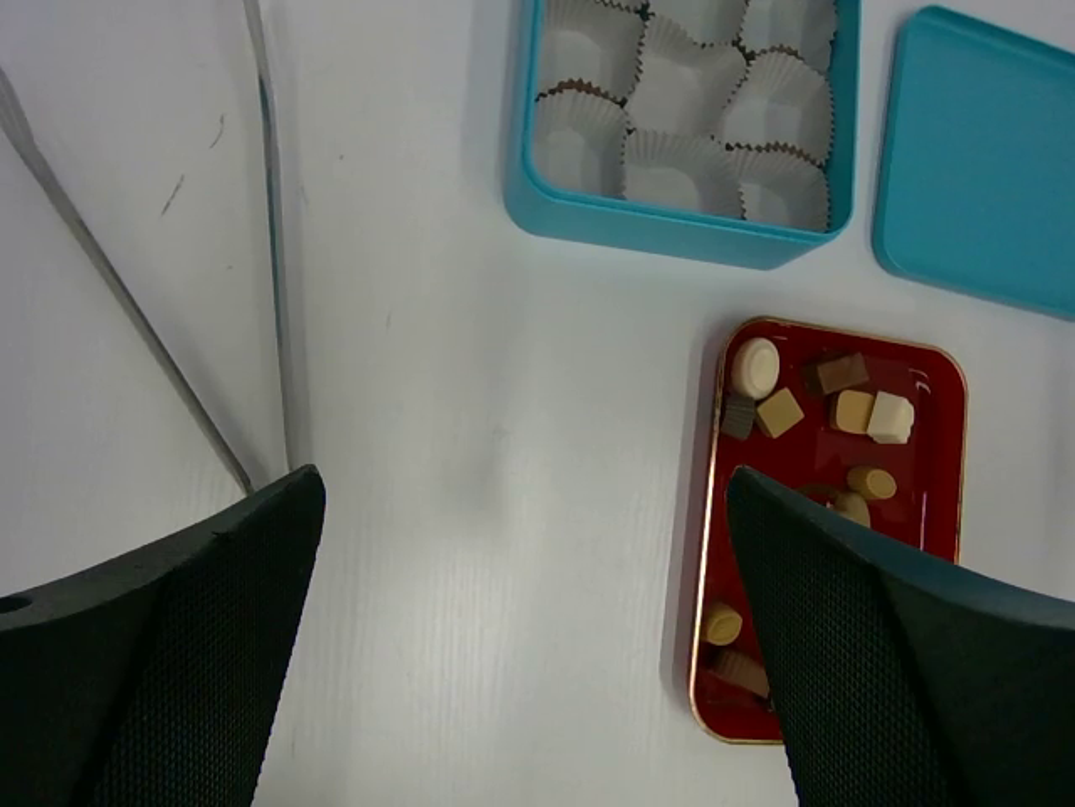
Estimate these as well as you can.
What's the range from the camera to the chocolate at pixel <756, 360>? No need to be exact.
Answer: 38 centimetres.
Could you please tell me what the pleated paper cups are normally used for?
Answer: Holding individual sweets or small baked treats.
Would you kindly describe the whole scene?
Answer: Two dark, textured gripper fingers reach in from the lower left and lower right over a white surface. At the top is an open blue box lined with white paper cups, with a flat blue piece like a lid to its right, and below them is a red tray with a gold-coloured rim holding small brown, tan and cream pieces. On the left, two thin greyish strips run down towards the left finger.
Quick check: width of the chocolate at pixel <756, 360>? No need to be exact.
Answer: 3 centimetres.
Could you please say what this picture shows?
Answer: A gripper's two dark fingers are over a white surface that holds a blue box of paper cups, a flat blue piece and a red tray of small chocolate-like pieces.
